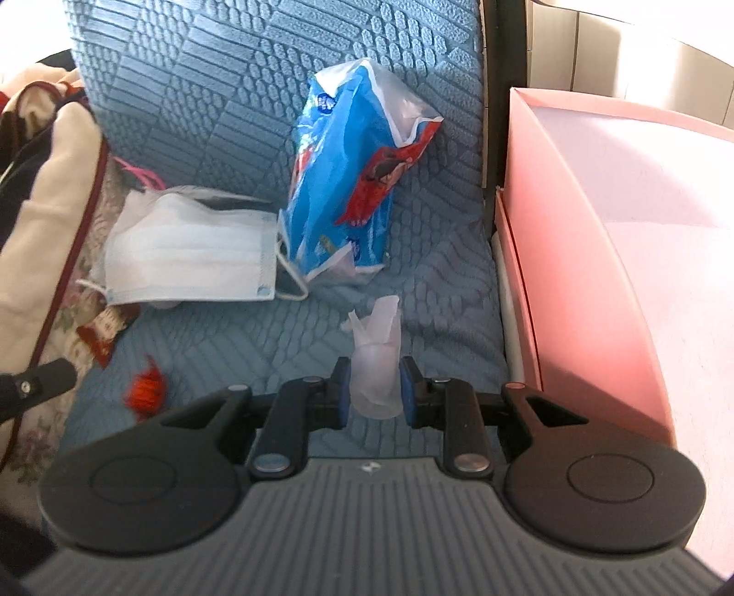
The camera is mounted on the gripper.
Q1. Camera distance of the blue snack bag @ (349, 184)?
A1. about 22.2 centimeters

Q2. The dark red packet @ (103, 330) — depth?
A2. about 25.0 centimeters

Q3. Next, the distance between the white-and-blue face mask @ (193, 250) and the dark red packet @ (103, 330).
A3. about 13.6 centimeters

Q4. whats closer to the camera the white-and-blue face mask @ (193, 250) or the crumpled white tissue @ (376, 362)
A4. the crumpled white tissue

Q5. Work out how far the spot at (469, 340) is from the camera's viewpoint.
A5. about 21.3 centimeters

Q6. Estimate the distance that separates the crumpled white tissue @ (376, 362) and the spot at (362, 43).
A6. about 21.6 centimeters

Q7. what is distance between the spot at (575, 55) and the blue snack bag @ (349, 184)
A7. about 111.1 centimeters

Q8. Which has the lower depth value, the spot at (346, 88) or the spot at (651, 187)?
A8. the spot at (346, 88)

